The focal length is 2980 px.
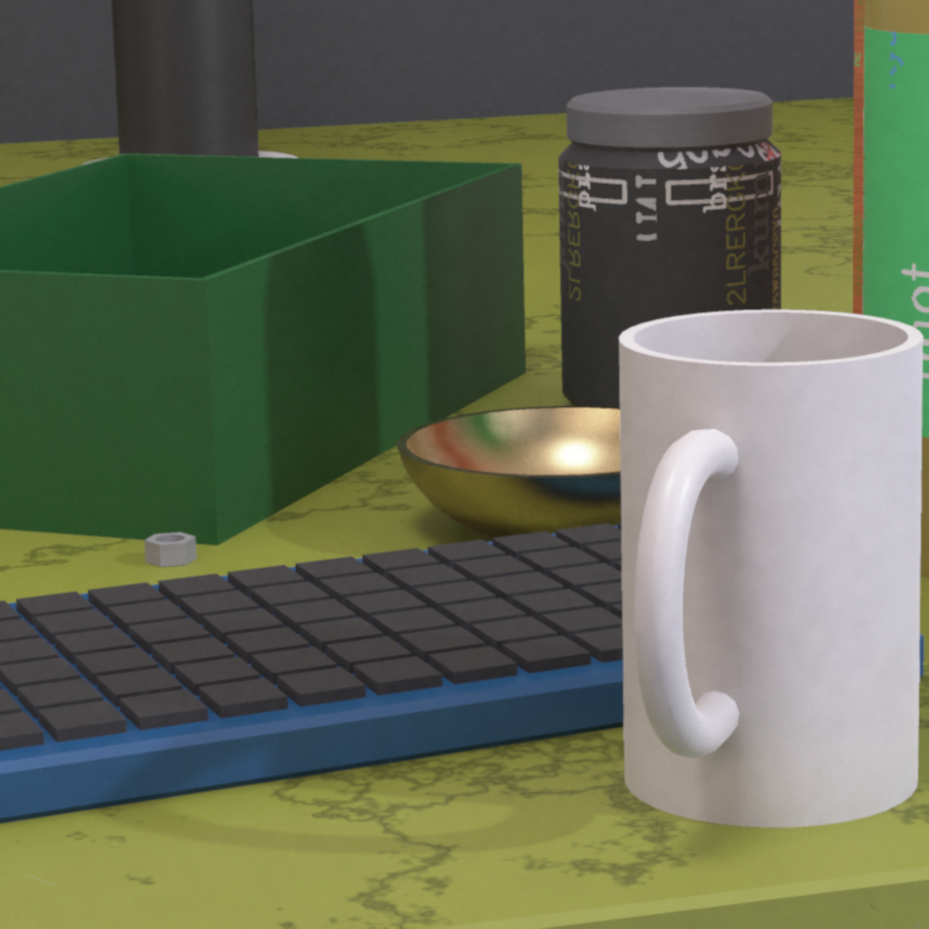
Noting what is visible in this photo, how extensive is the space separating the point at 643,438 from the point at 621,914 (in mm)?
104

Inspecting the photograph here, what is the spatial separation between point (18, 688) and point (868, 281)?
279 millimetres

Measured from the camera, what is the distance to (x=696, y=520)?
2.053 feet

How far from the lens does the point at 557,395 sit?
1.084m

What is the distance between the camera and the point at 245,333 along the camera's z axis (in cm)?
89.1

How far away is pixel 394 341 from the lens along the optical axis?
100.1 centimetres

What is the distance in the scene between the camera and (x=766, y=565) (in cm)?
62.2

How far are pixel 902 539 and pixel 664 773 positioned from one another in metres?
0.072

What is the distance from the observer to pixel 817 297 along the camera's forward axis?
1.271m

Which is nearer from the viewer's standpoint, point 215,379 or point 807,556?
point 807,556

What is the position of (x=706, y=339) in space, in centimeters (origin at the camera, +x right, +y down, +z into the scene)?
(5.5, -2.8, 67.2)

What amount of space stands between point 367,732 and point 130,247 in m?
0.526

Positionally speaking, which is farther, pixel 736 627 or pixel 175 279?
pixel 175 279

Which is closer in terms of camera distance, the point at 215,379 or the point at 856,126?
the point at 215,379

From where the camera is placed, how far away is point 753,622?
2.053 ft

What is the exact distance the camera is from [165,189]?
3.805 feet

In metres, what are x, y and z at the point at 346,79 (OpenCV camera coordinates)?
(-0.077, -0.251, 1.944)
